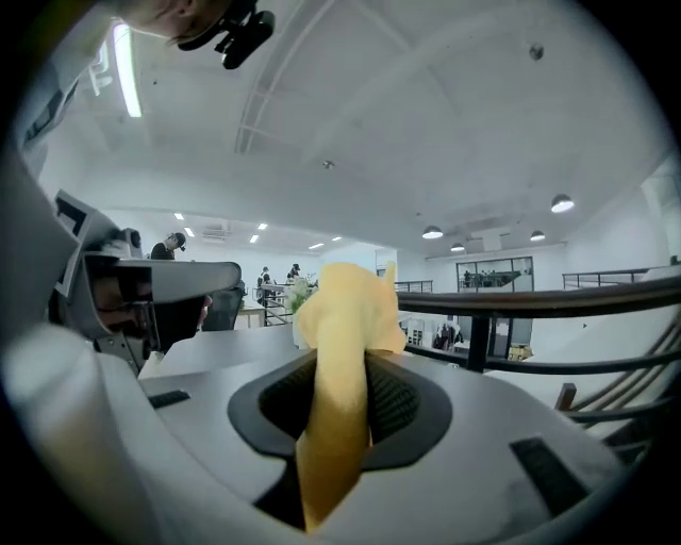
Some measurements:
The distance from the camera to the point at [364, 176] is 11 ft.
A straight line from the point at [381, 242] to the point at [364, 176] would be 6 ft long.
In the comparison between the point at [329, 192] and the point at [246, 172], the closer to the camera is the point at [246, 172].
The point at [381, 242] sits 15 ft from the camera.
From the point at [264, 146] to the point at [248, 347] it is 11 ft.
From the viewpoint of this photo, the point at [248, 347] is 2 ft away.
